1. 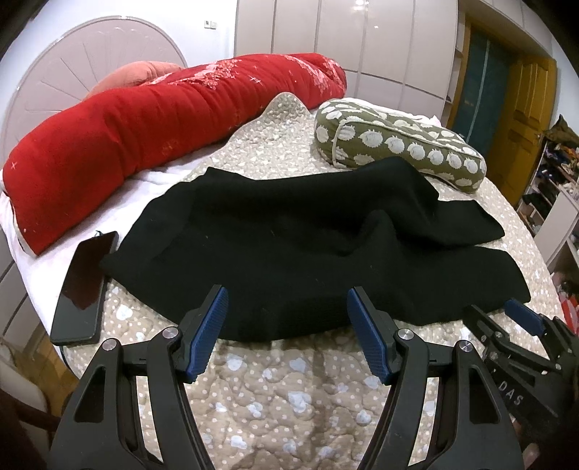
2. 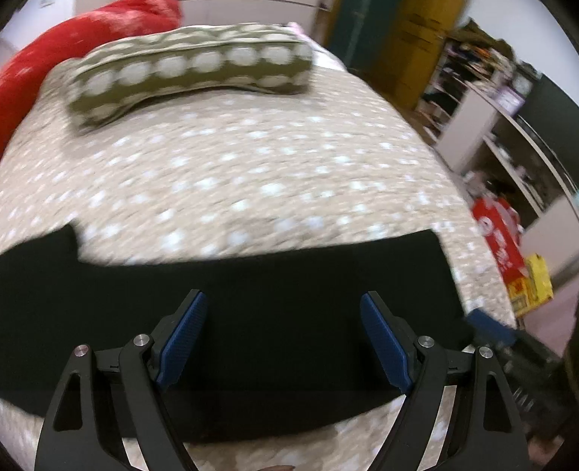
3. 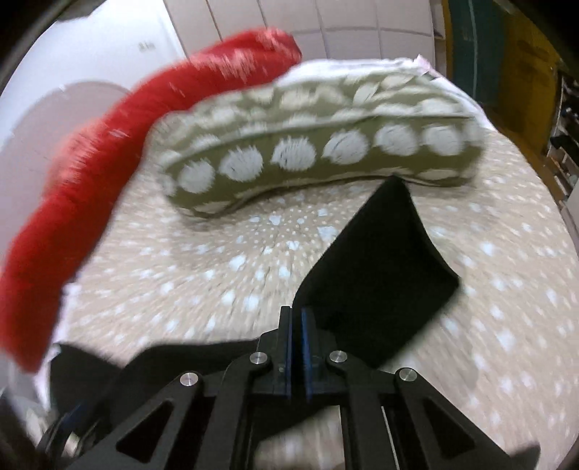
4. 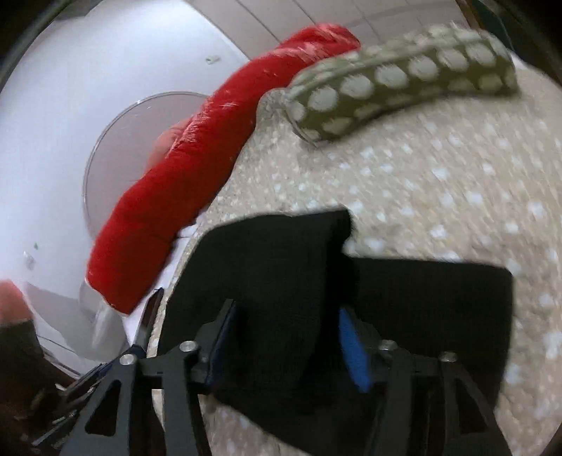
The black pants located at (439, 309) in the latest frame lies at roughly 9.4 centimeters from the camera.
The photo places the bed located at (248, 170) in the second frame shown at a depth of 20.9 centimeters.
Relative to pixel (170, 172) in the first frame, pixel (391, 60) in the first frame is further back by 96.4 centimeters.
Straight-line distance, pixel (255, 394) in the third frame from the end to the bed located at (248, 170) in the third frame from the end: 18.2 centimeters.
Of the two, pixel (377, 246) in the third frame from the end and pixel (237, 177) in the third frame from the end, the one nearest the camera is pixel (377, 246) in the third frame from the end.
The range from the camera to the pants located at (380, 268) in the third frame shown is 15.8 centimeters.
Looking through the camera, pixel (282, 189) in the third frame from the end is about 20.3 centimeters away.
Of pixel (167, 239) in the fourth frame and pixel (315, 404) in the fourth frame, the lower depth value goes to pixel (315, 404) in the fourth frame.
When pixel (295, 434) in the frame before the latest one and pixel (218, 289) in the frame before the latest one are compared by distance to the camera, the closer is pixel (295, 434) in the frame before the latest one.
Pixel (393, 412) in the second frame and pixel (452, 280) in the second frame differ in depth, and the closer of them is pixel (393, 412) in the second frame.
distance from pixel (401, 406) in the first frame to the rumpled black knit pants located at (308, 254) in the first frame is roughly 17.9 centimeters
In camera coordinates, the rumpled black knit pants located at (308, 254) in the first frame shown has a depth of 21.9 centimeters.
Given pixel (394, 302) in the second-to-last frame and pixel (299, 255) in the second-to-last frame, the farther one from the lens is pixel (299, 255) in the second-to-last frame.
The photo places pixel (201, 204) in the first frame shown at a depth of 25.0 centimeters.
